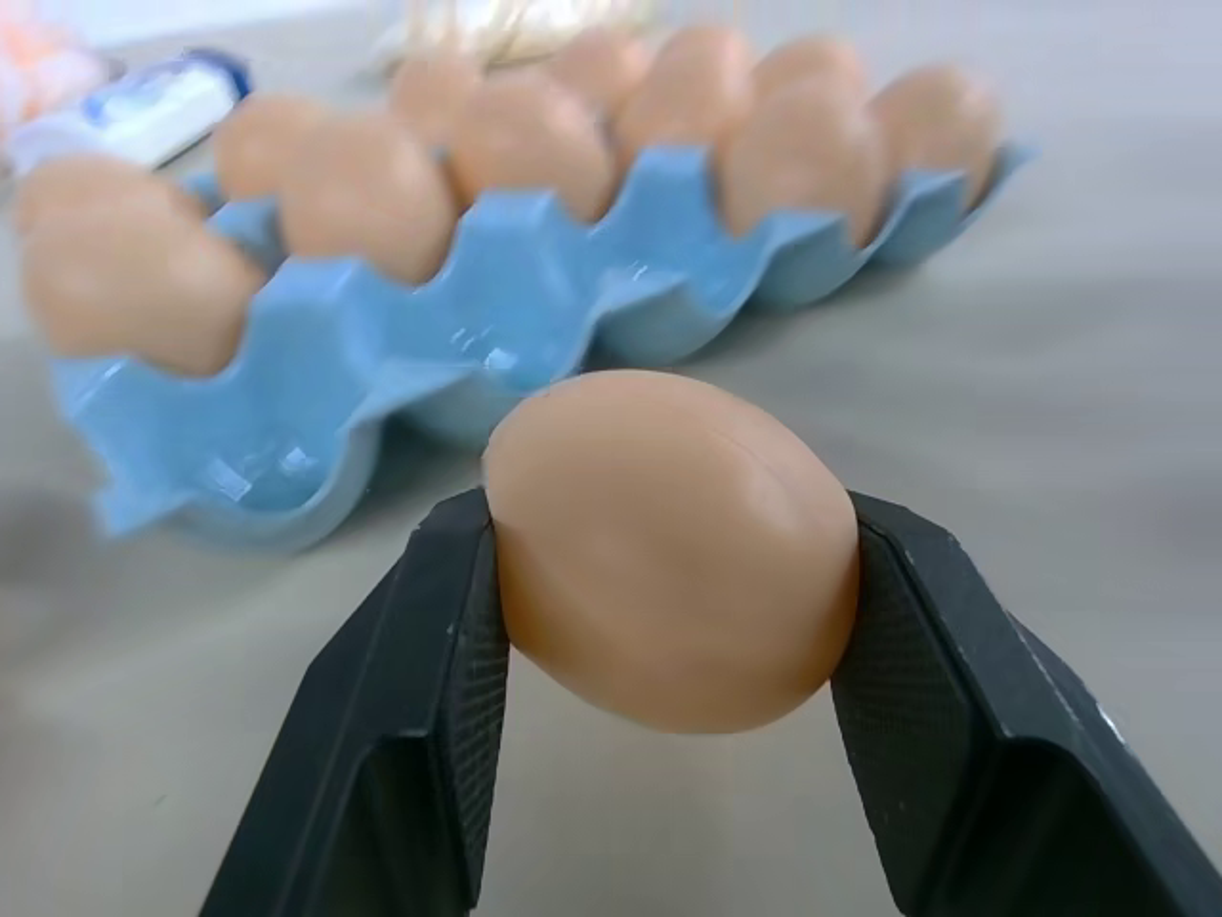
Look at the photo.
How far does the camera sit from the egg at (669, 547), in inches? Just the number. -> 3.1
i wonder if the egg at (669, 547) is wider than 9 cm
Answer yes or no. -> No.
